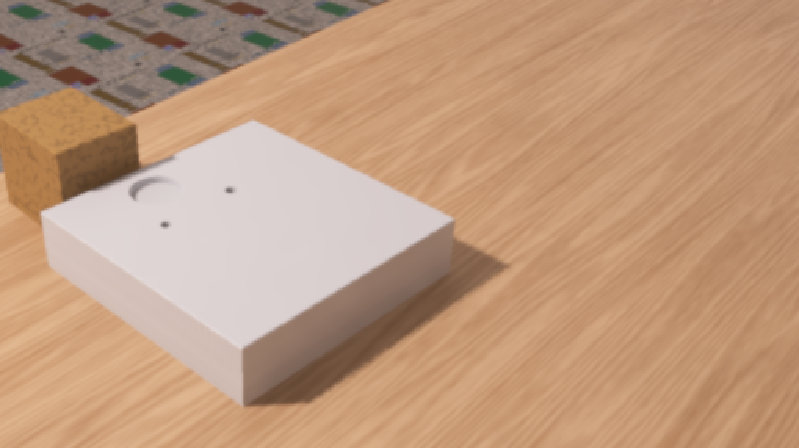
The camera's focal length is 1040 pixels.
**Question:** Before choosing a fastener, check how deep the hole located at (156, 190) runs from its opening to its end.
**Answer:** Approximately 4 millimetres

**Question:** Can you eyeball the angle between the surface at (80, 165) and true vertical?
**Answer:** Approximately 0°

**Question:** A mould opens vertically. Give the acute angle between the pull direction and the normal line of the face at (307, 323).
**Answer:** Approximately 90°

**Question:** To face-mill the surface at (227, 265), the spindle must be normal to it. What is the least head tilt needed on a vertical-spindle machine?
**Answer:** Approximately 0°

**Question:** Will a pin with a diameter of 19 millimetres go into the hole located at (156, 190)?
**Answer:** Yes

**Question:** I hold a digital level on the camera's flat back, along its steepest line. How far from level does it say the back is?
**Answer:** Approximately 57°

